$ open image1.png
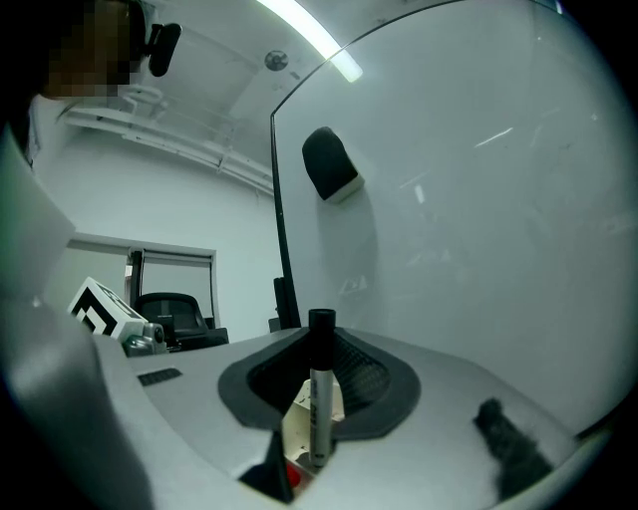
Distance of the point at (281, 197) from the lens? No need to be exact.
Approximately 28 cm.

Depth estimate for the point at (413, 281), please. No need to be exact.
12 cm.

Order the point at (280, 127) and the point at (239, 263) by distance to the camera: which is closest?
The point at (280, 127).

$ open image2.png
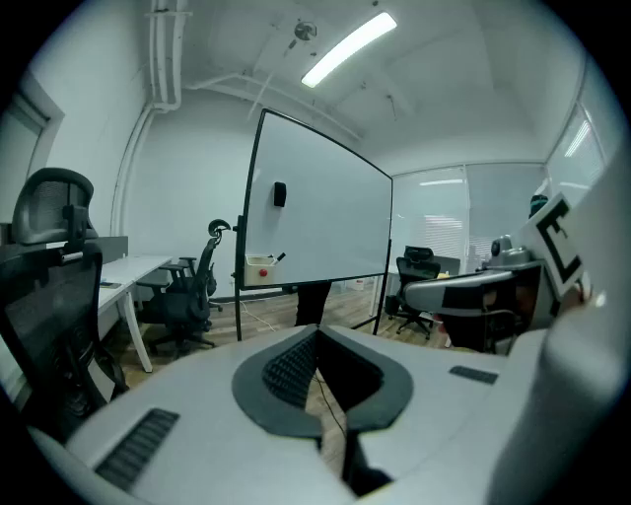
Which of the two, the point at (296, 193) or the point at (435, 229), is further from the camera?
I think the point at (435, 229).

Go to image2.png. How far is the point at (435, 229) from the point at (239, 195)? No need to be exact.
They're about 302 cm apart.

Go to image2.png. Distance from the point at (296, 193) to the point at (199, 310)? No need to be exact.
Looks like 117 cm.

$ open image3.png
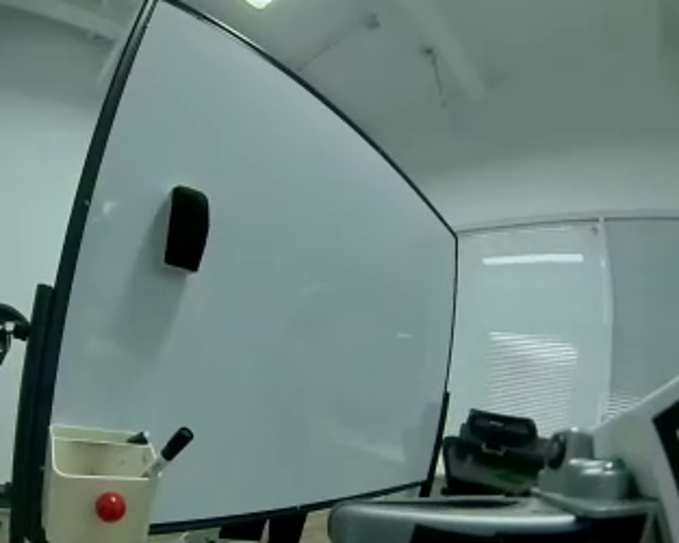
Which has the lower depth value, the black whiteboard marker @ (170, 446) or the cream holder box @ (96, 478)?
The cream holder box is closer.

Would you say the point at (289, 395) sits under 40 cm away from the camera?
nope

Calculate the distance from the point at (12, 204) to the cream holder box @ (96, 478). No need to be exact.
It comes to 202 cm.

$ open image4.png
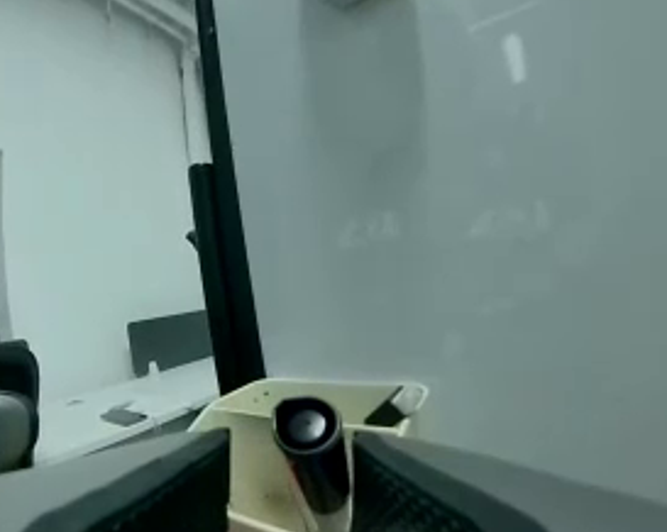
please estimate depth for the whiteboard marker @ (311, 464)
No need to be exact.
10 cm, roughly.

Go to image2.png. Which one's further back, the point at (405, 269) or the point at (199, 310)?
The point at (405, 269), it's more distant.

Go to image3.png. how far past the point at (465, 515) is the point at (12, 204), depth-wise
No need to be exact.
By about 120 cm.

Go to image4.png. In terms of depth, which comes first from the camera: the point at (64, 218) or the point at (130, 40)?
The point at (64, 218), I think.

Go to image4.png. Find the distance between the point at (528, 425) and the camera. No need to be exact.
It's 17 cm away.

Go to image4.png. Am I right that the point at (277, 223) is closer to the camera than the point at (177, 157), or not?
yep

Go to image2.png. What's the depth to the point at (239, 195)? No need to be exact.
Estimated at 199 cm.

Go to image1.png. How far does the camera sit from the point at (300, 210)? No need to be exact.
Around 24 cm.

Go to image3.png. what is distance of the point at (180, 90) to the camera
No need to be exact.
The depth is 49 cm.

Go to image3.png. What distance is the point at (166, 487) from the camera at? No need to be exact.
Its depth is about 34 cm.

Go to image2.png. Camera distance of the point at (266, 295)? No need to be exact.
263 cm or so.

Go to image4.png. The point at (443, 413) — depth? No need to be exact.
I'd say 19 cm.

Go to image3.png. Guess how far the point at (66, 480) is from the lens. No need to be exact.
I'd estimate 18 cm.

